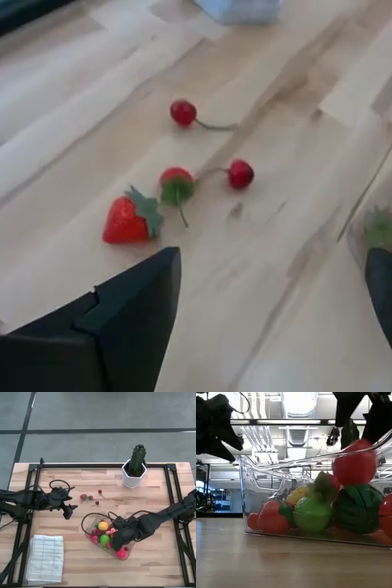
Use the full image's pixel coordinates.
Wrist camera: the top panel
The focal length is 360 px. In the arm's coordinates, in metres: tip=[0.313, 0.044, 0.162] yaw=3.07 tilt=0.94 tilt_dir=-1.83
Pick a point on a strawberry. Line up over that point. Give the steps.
Strawberry: at (128, 217)
Where the gripper would land: (201, 350)
Error right in the image ≈ -0.060 m
Error up in the image ≈ 0.079 m
Image right, in the arm's axes = (cos(yaw), sin(yaw)) = (cos(3.07), sin(3.07)) = (-0.997, 0.072)
Image up, in the arm's axes = (-sin(yaw), cos(yaw)) = (-0.072, -0.997)
Move = error right × image right + error up × image up = -0.060 × (-0.997, 0.072) + 0.079 × (-0.072, -0.997) = (0.054, -0.083) m
Goal = tip + move = (0.313, 0.044) + (0.054, -0.083) = (0.367, -0.039) m
Distance to move = √(0.054² + (-0.083)²) = 0.099 m
Already lined up (within 0.02 m)? 0.099 ≥ 0.02, so no
